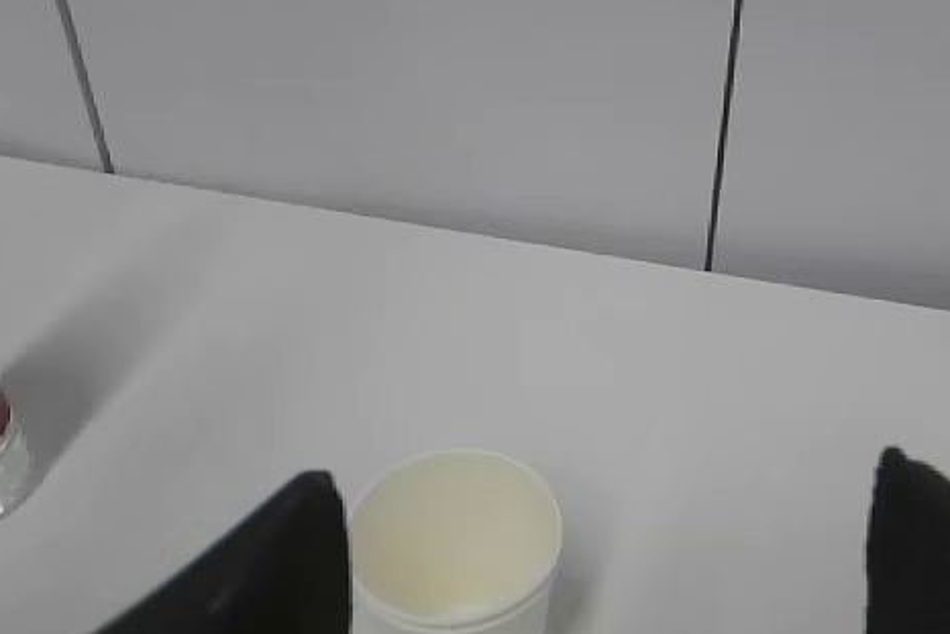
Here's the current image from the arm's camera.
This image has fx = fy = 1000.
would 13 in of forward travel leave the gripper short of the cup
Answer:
No.
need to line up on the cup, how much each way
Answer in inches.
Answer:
2.3 left / 7.7 down
